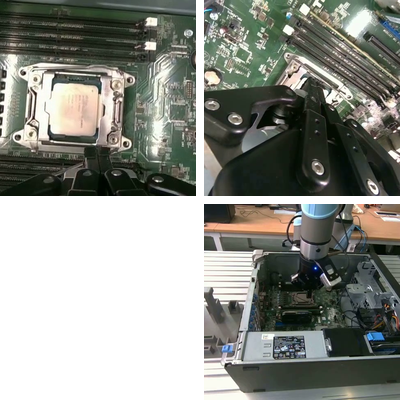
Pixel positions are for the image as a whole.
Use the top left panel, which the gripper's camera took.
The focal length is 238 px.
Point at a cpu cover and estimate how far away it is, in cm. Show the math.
Location: (115, 106)
Edge pixels: (70, 152), (74, 65)
Apparent span = √((74 − 70)² + (152 − 65)²) = 87 px
Real span ≈ 7.5 cm
Distance = focal length × real span ÷ apparent span = 238 × 7.5 ÷ 87 = 20.5 cm
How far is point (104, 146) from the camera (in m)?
0.199
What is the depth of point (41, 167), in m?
0.200
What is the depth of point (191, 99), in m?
0.212
